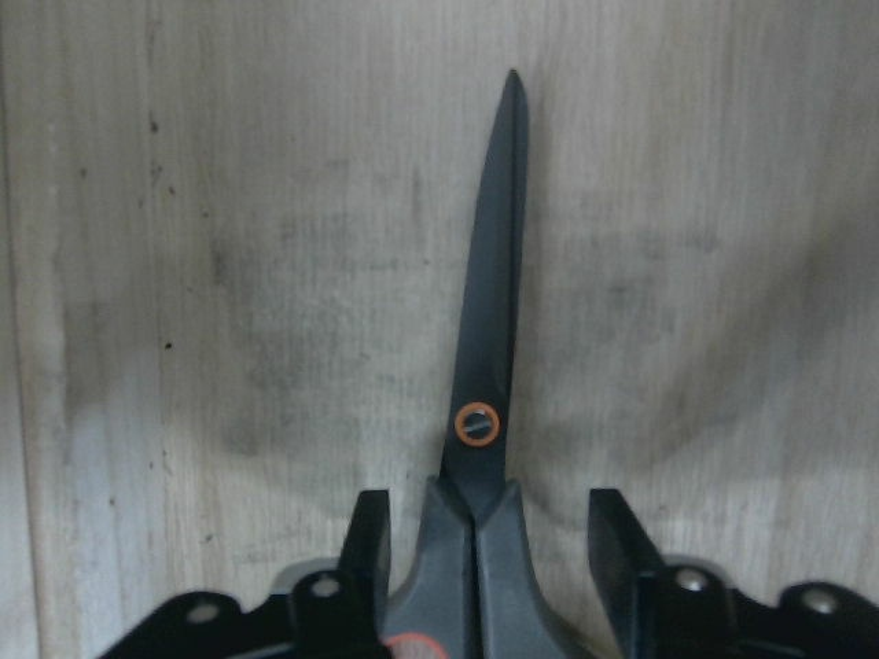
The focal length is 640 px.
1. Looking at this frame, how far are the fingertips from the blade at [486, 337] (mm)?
Approximately 58 millimetres.
